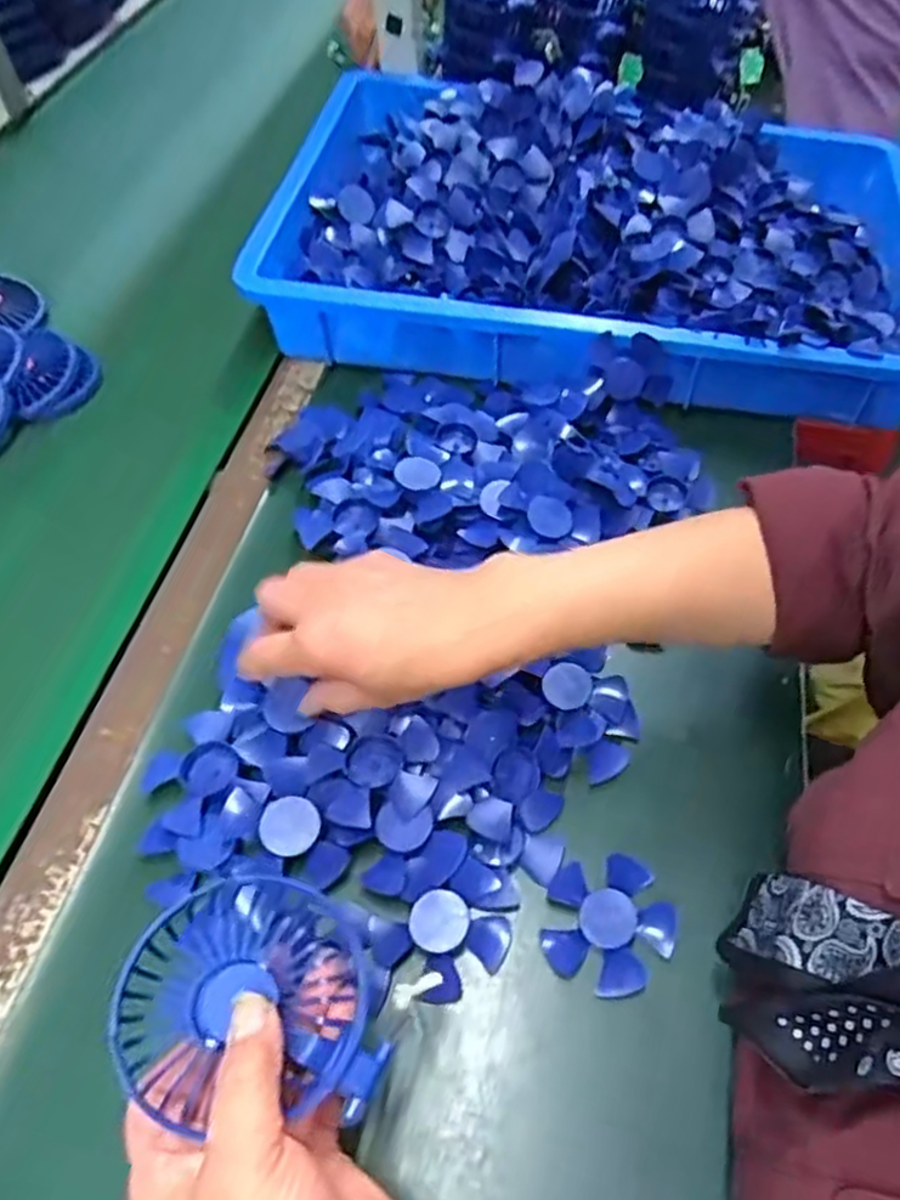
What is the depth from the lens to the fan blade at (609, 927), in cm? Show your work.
Edge pixels: (612, 854), (611, 1000)
Actual size parallel to the image plane ≈ 8.0 cm
Apparent size = √((612 − 611)² + (1000 − 854)²) = 146 px
Focal length ≈ 820 px
Distance from the camera = focal length × actual size ÷ apparent size = 820 × 8.0 ÷ 146 = 44.9 cm
